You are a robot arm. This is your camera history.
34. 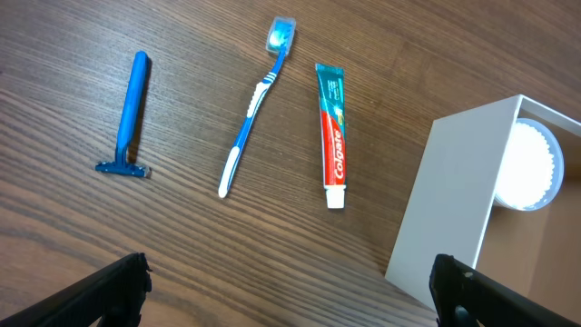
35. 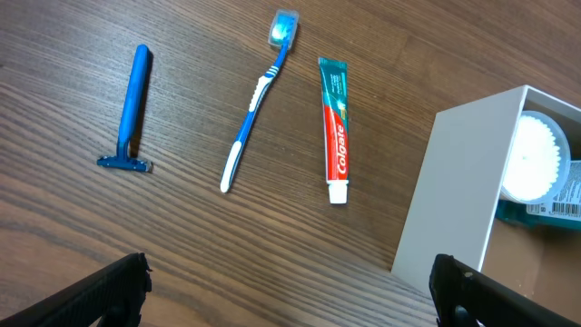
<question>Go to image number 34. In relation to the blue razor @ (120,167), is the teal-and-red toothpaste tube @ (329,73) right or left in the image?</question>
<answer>right</answer>
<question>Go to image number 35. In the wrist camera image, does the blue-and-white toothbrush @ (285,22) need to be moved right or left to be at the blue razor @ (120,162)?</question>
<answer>left</answer>
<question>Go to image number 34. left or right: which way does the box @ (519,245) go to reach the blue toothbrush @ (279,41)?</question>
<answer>left</answer>
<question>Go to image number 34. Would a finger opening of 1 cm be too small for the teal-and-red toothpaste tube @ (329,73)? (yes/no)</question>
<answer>yes</answer>
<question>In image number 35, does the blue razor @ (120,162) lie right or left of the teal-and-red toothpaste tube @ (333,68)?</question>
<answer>left</answer>
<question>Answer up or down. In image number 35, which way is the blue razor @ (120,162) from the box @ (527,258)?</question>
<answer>up</answer>
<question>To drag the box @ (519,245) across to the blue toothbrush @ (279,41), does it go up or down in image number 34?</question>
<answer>up</answer>
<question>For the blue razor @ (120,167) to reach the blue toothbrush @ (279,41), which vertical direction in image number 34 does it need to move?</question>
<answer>up</answer>
